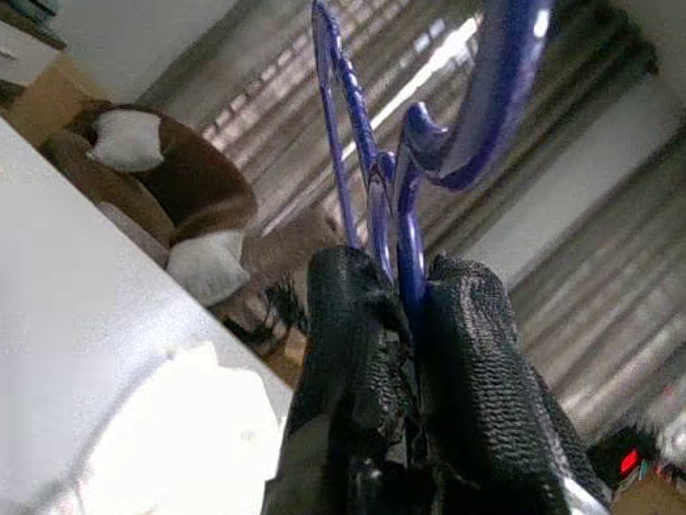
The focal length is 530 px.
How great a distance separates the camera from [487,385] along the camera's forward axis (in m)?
0.063

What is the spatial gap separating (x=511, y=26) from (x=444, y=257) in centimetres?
4.0

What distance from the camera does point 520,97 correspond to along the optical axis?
59mm

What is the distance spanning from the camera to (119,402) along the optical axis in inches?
19.16

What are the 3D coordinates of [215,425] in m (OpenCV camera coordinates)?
(-0.129, 0.169, 0.545)

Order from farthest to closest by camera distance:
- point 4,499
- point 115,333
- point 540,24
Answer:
point 115,333
point 4,499
point 540,24

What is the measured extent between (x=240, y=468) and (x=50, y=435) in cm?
17.6

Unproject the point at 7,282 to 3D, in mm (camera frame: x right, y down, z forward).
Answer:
(-303, 22, 491)

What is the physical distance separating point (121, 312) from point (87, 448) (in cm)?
22.5

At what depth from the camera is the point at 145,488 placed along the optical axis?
404 millimetres

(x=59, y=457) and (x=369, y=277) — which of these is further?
(x=59, y=457)

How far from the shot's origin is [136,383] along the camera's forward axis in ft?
1.738

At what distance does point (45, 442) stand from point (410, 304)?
1.293 ft

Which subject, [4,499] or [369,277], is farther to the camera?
[4,499]

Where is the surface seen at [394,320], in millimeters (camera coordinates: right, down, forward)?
(7, 9, 74)

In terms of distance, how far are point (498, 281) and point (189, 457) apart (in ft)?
1.474

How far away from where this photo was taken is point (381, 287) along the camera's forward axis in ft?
0.259

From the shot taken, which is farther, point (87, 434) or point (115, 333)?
point (115, 333)

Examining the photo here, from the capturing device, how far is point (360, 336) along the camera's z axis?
0.229 ft

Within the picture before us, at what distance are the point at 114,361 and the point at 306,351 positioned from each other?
0.511 metres

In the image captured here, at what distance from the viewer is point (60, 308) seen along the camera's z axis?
0.525 m

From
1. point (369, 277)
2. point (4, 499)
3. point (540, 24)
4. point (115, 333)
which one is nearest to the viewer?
point (540, 24)

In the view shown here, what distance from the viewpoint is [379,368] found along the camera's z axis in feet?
0.217
